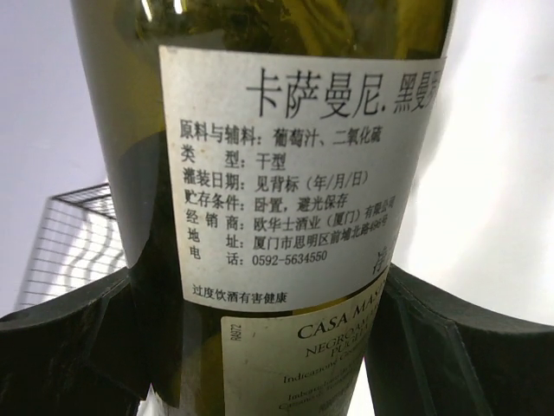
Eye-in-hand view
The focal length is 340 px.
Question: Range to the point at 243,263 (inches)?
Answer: Approximately 2.6 in.

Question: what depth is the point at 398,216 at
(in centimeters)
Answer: Approximately 7.9 cm.

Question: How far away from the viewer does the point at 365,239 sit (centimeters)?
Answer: Approximately 7.2 cm.

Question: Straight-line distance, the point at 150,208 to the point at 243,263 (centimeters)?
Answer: Approximately 2.2 cm.

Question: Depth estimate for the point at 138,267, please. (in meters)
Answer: Approximately 0.080 m.

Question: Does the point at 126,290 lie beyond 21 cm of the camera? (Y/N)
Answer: N.

